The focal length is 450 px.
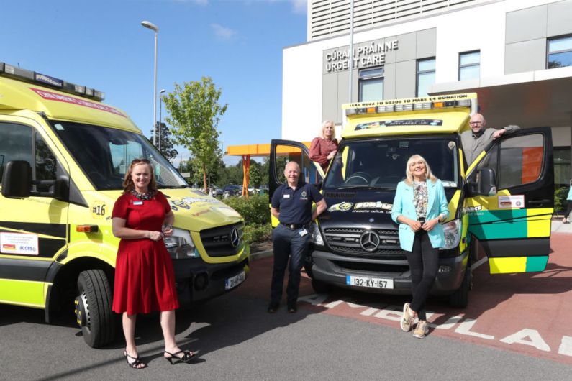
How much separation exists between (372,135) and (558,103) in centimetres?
1256

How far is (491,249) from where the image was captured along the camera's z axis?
5.82 meters

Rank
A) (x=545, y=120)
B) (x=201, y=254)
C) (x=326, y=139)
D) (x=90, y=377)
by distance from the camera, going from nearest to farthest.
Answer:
(x=90, y=377)
(x=201, y=254)
(x=326, y=139)
(x=545, y=120)

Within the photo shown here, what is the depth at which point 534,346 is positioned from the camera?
4.32m

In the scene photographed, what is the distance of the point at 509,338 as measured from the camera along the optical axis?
4.54 metres

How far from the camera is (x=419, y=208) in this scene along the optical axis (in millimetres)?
4477

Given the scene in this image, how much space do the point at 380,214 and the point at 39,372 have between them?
3.59m

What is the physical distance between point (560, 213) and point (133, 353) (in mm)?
18588

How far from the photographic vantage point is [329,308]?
18.3ft

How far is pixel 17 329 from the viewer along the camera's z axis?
15.4 ft

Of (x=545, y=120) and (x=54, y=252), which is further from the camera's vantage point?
(x=545, y=120)

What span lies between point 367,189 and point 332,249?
3.36ft

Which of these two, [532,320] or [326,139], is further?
[326,139]

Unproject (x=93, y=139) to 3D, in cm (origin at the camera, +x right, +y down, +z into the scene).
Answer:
(-205, -54, 478)

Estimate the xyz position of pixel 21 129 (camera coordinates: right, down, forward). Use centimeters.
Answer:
(-269, -62, 459)

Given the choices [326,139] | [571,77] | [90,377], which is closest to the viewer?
[90,377]

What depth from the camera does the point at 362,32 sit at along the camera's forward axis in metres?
22.6

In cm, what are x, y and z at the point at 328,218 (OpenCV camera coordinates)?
(50, 34, 533)

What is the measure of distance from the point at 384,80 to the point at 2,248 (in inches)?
787

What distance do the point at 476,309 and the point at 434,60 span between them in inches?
684

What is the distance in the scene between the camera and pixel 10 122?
15.2 ft

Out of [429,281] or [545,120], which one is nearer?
[429,281]

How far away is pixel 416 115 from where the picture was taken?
258 inches
